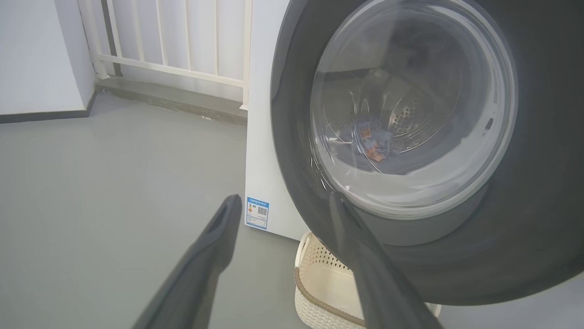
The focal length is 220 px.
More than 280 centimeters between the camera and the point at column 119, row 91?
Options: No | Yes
No
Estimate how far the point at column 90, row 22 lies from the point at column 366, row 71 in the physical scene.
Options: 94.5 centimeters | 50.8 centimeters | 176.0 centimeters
176.0 centimeters
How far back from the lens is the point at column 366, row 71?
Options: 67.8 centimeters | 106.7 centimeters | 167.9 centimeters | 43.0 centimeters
43.0 centimeters
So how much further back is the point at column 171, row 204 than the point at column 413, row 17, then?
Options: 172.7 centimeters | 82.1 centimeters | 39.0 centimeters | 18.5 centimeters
39.0 centimeters
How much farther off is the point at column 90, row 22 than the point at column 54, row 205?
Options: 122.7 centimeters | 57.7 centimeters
57.7 centimeters
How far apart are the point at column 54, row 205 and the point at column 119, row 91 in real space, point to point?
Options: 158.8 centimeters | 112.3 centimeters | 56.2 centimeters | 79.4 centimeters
112.3 centimeters
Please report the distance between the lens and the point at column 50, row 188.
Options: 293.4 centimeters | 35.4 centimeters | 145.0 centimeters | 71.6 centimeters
71.6 centimeters
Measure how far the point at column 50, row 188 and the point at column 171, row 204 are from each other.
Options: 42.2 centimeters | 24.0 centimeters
42.2 centimeters
